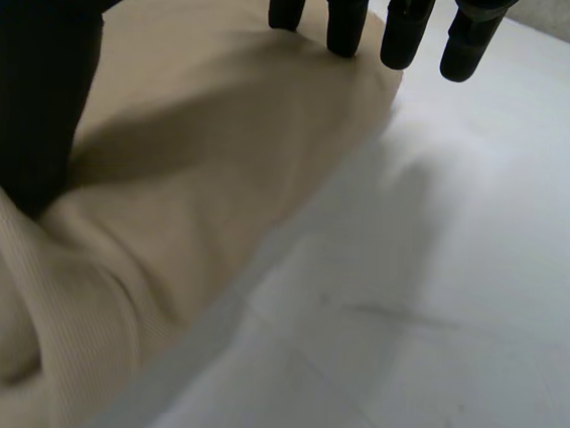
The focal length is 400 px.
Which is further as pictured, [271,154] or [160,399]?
[271,154]

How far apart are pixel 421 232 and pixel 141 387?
0.401 feet

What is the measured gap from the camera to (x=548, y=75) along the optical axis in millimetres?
362

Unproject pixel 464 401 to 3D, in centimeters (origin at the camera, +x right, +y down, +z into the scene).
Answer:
(5.4, 5.6, 12.1)

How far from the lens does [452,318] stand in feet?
0.467

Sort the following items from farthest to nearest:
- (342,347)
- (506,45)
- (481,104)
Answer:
(506,45) → (481,104) → (342,347)

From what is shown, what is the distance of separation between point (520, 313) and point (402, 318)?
4.9 cm

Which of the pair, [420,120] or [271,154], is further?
[420,120]

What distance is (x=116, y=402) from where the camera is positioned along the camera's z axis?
10.1cm

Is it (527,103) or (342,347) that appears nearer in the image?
(342,347)

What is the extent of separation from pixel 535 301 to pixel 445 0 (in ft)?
1.531

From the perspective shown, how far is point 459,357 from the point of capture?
0.433 ft

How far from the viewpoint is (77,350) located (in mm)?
76

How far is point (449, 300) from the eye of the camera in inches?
5.82

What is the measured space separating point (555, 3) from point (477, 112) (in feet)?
1.087

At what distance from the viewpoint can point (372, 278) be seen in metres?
0.147

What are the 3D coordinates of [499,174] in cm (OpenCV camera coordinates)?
(11.5, -2.1, 21.6)

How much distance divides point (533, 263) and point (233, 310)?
13.1 cm

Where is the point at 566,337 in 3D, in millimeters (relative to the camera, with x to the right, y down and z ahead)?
(102, 45, 147)

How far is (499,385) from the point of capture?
128 millimetres

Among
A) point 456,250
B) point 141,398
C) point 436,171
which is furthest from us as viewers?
point 436,171

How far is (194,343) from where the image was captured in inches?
4.57
